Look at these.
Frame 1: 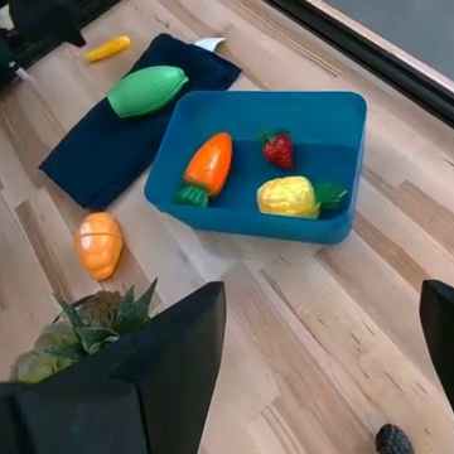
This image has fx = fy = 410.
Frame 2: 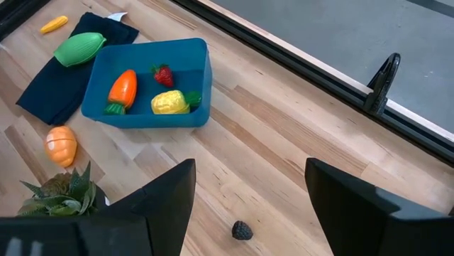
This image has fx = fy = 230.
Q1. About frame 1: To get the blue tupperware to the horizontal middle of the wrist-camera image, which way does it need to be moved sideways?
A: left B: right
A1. A

